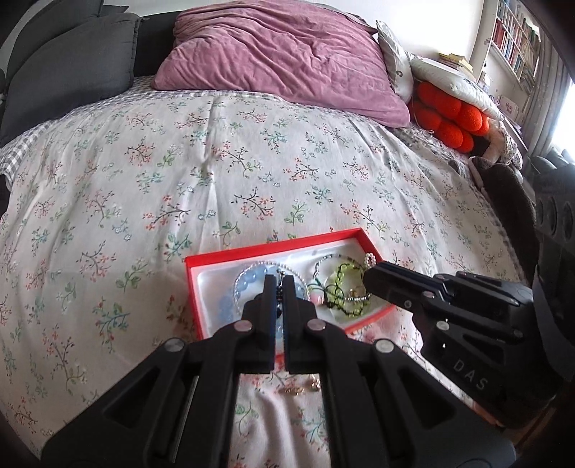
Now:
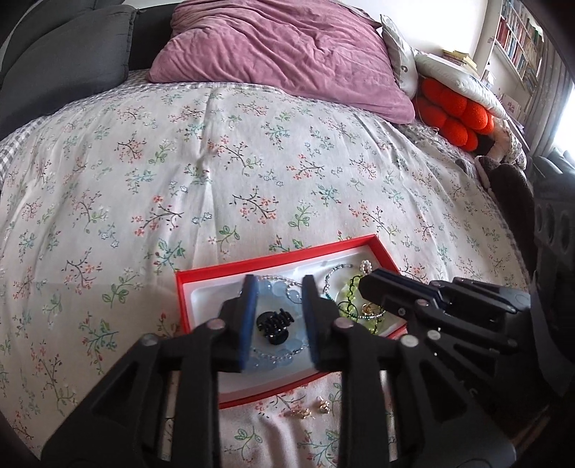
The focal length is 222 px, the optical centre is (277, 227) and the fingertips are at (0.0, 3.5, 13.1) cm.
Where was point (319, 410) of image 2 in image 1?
[311, 387]
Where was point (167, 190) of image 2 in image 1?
[175, 190]
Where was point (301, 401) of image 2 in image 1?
[294, 379]
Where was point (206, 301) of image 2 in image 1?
[210, 282]
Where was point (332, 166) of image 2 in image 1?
[326, 168]
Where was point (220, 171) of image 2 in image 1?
[223, 174]
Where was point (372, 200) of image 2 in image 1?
[363, 199]
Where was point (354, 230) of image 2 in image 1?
[345, 226]
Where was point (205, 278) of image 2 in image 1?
[209, 263]
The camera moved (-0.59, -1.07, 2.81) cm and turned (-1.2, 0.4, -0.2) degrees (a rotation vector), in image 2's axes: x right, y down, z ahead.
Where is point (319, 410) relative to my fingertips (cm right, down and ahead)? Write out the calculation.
Same point in image 1: (311, 387)
Lens distortion: too large to triangulate
Estimated depth ≈ 13.4 cm
Right of the camera ≈ 3.4 cm
Down from the camera ≈ 15.1 cm
Offset = (right, down, depth) − fingertips = (3.4, 15.1, 13.4) − (0.0, 3.5, 13.1) = (3.4, 11.6, 0.3) cm
Would the fingertips close on that exact spot? no
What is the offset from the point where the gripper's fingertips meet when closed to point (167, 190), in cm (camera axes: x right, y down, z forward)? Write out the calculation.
Same point in image 1: (175, 190)
Lens distortion: too large to triangulate
Estimated depth ≈ 23.5 cm
Right of the camera ≈ -13.0 cm
Down from the camera ≈ -4.3 cm
Offset = (right, down, depth) − fingertips = (-13.0, -4.3, 23.5) − (0.0, 3.5, 13.1) = (-13.0, -7.8, 10.4) cm
Would the fingertips close on that exact spot? no
